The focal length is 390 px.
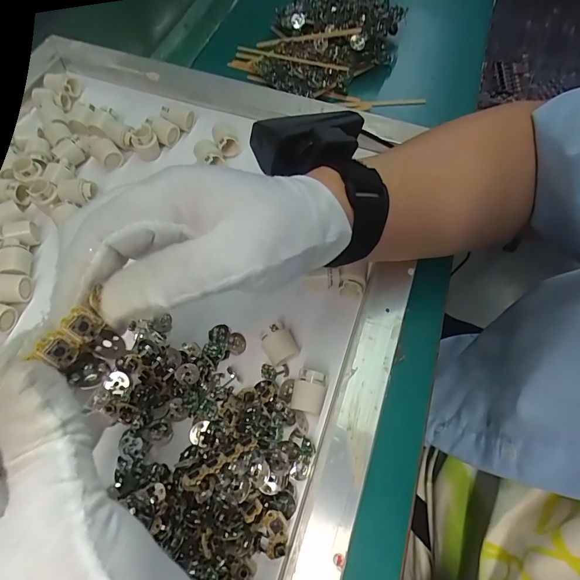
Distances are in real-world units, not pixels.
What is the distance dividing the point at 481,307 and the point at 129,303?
4.004 feet

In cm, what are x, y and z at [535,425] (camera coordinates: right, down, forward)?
(12.8, 7.1, 20.4)

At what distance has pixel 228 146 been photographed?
350mm

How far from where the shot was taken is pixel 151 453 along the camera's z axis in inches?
9.65

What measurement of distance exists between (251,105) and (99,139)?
0.141m

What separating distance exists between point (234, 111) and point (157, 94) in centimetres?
7.9

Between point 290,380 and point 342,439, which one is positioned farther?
point 290,380

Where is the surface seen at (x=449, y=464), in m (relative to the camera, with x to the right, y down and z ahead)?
(0.115, 0.126, 0.282)

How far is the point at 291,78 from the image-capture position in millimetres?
396

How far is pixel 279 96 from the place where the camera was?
36.9cm

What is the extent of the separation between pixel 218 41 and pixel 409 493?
0.497 m

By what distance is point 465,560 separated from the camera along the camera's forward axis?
0.251 metres

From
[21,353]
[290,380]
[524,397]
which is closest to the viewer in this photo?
[21,353]

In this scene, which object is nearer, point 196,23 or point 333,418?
point 333,418

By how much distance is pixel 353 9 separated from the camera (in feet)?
1.356

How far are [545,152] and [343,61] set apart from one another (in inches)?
8.97

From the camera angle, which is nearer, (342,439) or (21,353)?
(21,353)

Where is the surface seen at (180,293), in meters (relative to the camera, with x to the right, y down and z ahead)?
(-0.041, 0.001, 0.148)

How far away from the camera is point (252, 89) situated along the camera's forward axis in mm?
373

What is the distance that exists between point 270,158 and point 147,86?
9.00 inches

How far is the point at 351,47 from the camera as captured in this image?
1.304ft

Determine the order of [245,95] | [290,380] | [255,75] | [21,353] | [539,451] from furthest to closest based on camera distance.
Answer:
1. [255,75]
2. [245,95]
3. [290,380]
4. [539,451]
5. [21,353]

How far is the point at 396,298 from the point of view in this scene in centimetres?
28.2
